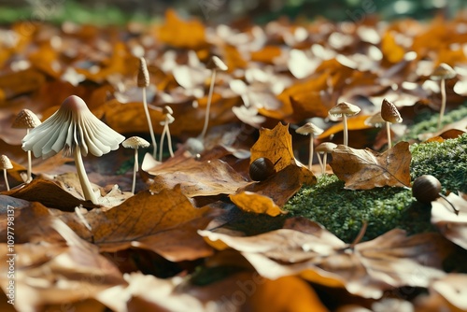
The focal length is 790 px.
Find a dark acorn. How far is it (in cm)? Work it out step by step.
Location: (426, 189)
Edges: (413, 194), (439, 182)
Size in the image = √((439 − 413)² + (194 − 182)²) = 29 px
True size ≈ 1.3 cm
Depth = focal length × true size ÷ size in the image = 790 × 1.3 ÷ 29 = 35.4 cm
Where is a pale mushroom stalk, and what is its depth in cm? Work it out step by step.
Location: (144, 85)
Edges: (140, 57), (154, 158)
Size in the image = √((154 − 140)² + (158 − 57)²) = 102 px
True size ≈ 6.0 cm
Depth = focal length × true size ÷ size in the image = 790 × 6.0 ÷ 102 = 46.5 cm
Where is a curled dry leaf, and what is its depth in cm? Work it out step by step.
Location: (341, 257)
Edges: (201, 234), (440, 266)
Size in the image = √((440 − 201)² + (266 − 234)²) = 241 px
True size ≈ 10.1 cm
Depth = focal length × true size ÷ size in the image = 790 × 10.1 ÷ 241 = 33.1 cm
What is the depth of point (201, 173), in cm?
42.5
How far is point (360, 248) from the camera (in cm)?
33.7
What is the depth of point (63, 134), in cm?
37.1
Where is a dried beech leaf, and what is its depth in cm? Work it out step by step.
Location: (372, 166)
Edges: (331, 166), (409, 165)
Size in the image = √((409 − 331)² + (166 − 165)²) = 78 px
True size ≈ 3.9 cm
Depth = focal length × true size ÷ size in the image = 790 × 3.9 ÷ 78 = 39.5 cm
